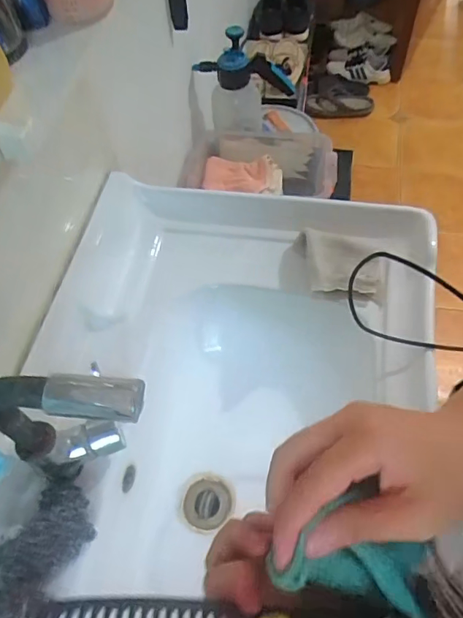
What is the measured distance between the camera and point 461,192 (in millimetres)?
1530

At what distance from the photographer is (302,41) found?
1.43 metres

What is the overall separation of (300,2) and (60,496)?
4.712 feet

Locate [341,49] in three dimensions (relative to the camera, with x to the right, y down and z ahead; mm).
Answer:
(405, -956, 1701)

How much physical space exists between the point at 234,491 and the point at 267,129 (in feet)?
3.34

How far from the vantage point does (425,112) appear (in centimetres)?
166.3

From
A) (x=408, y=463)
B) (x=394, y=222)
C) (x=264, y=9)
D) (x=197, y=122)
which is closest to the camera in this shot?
(x=408, y=463)

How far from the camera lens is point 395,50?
1.68 m

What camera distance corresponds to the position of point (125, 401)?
325 mm

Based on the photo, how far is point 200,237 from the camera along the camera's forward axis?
2.274 feet

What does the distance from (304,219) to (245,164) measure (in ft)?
1.51

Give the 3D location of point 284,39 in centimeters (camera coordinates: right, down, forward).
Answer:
(15.4, -78.6, 134.4)

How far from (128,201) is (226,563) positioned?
524 mm

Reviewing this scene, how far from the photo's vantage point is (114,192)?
66.5 centimetres

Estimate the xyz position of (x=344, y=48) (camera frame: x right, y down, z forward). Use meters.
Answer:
(0.417, -0.963, 1.708)

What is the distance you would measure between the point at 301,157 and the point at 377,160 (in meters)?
0.60

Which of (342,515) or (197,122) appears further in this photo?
(197,122)

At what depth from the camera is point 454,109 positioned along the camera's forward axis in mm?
1675

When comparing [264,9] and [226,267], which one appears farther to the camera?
[264,9]

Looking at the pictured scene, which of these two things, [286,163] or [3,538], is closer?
[3,538]

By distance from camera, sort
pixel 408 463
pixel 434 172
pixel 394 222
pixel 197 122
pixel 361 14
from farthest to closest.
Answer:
pixel 361 14
pixel 434 172
pixel 197 122
pixel 394 222
pixel 408 463

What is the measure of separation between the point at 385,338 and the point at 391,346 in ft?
0.04

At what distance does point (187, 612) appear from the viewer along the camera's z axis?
25.0cm
